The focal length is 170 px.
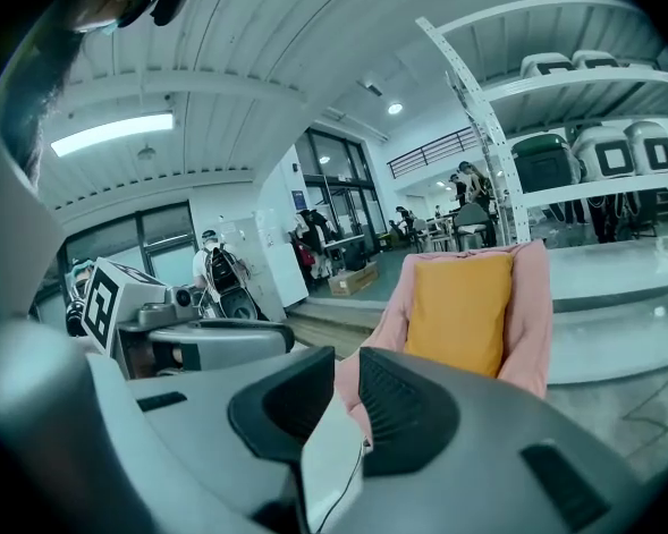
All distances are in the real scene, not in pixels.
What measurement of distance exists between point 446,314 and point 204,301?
9.560ft

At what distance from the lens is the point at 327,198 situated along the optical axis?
451.9 centimetres

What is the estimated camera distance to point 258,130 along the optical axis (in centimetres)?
187.4

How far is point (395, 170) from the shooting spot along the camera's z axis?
5883 mm

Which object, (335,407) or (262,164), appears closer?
(335,407)

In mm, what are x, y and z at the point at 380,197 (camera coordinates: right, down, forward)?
(1602, -2434, 5625)

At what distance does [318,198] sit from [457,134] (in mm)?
4926

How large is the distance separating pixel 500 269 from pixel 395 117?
268.51 inches

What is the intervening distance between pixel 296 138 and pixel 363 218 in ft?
11.769

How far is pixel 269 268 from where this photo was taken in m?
2.652

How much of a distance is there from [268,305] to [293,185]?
254.3cm

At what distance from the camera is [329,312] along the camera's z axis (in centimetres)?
219.7

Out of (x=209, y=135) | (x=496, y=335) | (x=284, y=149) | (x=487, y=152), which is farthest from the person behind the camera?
(x=284, y=149)

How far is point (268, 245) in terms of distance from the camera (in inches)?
105.84

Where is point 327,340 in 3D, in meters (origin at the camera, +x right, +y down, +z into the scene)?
(-0.077, 0.764, 1.698)

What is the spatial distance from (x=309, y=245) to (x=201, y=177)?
7.414 feet

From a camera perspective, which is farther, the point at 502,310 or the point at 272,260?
the point at 272,260

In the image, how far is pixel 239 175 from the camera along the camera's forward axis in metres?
2.693

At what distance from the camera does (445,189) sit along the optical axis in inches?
200.67

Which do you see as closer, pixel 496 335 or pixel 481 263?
pixel 496 335

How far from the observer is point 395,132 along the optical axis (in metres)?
5.281

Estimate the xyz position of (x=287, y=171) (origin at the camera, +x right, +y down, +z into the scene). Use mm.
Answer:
(-1036, -2071, 3436)

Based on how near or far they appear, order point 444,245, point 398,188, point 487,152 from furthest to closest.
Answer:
point 398,188
point 444,245
point 487,152
